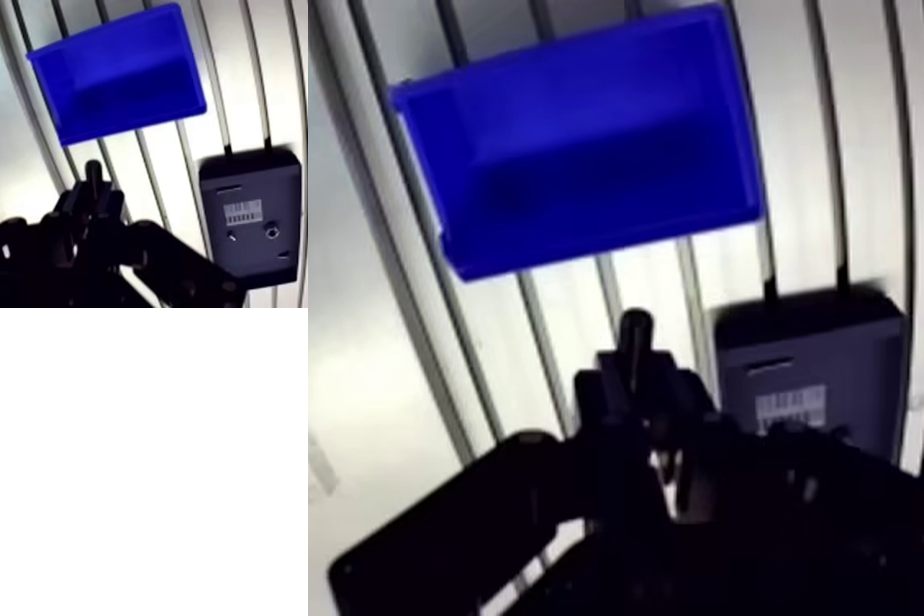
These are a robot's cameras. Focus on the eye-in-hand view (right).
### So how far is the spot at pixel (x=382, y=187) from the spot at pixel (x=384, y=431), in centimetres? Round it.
18 cm

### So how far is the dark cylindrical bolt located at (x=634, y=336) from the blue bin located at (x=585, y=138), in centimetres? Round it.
20 cm

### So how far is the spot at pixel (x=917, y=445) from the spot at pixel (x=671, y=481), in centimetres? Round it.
39 cm

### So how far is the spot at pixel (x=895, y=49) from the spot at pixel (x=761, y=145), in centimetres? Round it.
11 cm

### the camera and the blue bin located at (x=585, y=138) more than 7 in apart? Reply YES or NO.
YES

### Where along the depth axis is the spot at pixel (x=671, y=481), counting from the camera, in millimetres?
149 mm

